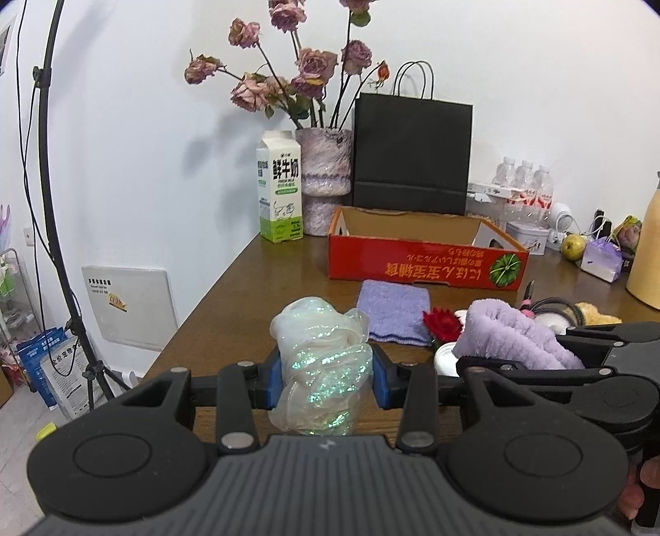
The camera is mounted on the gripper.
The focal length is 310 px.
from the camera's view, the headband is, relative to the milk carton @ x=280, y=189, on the right.
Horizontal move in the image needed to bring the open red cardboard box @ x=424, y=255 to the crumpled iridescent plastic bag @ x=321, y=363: left.
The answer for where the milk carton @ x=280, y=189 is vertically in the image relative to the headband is up.
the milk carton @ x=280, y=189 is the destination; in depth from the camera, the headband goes farther
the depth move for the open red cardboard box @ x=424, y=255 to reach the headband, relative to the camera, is closer
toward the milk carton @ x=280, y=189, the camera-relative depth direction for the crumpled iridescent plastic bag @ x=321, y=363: farther
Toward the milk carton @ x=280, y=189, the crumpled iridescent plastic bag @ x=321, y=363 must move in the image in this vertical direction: up.
